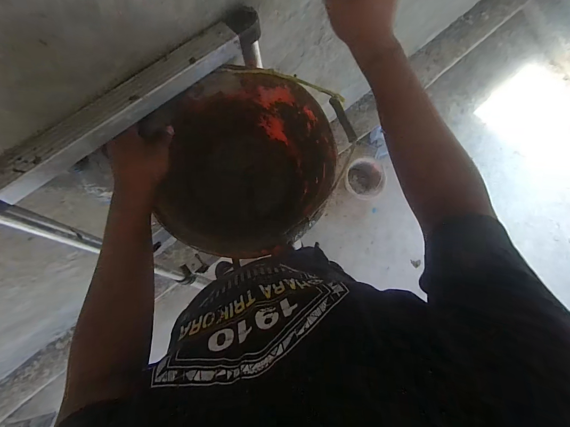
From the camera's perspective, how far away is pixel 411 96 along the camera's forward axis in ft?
1.29

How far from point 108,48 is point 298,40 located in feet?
1.37

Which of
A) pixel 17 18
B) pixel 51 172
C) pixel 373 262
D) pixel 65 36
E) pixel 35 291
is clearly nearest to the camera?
pixel 17 18

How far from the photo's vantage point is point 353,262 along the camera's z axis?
7.037 feet

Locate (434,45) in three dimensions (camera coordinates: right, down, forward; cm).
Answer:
(100.2, -112.3, 207.7)

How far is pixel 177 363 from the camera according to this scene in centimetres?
28.2

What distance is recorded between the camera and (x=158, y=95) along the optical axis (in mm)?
388

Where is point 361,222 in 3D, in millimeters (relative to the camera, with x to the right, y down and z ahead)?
(530, 61, 2142)

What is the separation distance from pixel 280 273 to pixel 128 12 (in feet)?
1.11

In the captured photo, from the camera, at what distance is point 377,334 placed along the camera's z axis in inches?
16.60

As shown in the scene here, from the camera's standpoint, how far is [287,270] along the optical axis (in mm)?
447

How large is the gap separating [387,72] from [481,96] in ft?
7.71

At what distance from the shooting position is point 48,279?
83.1 cm

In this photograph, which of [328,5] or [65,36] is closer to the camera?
[65,36]

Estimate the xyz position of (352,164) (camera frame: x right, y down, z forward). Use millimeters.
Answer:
(470, -340, 2169)

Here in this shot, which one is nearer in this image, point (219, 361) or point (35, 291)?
point (219, 361)

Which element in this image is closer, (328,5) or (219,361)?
(219,361)

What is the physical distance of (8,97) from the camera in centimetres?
29.5

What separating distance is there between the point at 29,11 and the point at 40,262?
65.7 centimetres

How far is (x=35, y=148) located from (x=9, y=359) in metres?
1.71

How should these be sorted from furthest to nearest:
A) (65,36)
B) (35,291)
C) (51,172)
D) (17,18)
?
1. (35,291)
2. (51,172)
3. (65,36)
4. (17,18)

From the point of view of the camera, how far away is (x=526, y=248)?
7.403ft

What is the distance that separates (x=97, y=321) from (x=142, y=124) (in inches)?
10.83
